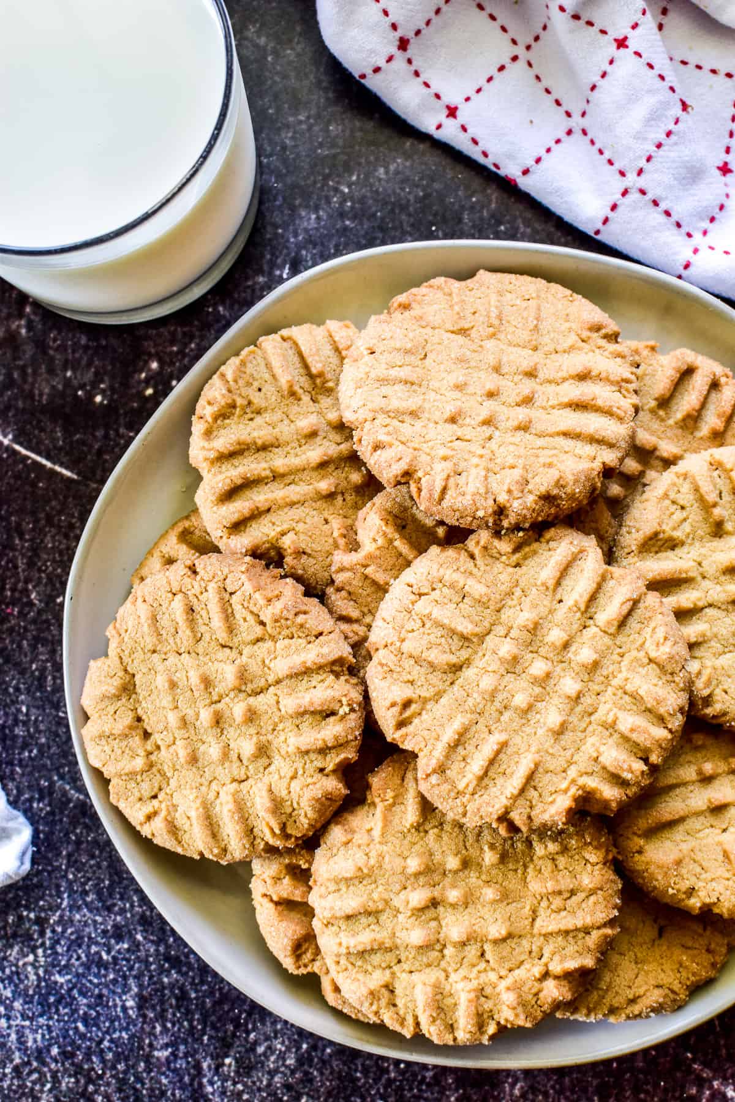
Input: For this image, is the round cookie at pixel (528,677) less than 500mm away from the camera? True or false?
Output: True.
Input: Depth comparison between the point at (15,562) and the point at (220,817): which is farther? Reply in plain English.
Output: The point at (15,562) lies farther out.
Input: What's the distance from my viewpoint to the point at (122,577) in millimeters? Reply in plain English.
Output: Maybe 371mm.
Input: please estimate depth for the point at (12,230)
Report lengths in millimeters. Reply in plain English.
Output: Roughly 353mm.
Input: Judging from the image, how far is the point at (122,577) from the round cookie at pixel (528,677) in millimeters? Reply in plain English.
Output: About 110mm, straight-line.
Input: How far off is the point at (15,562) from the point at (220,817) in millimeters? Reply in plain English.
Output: Approximately 105mm.
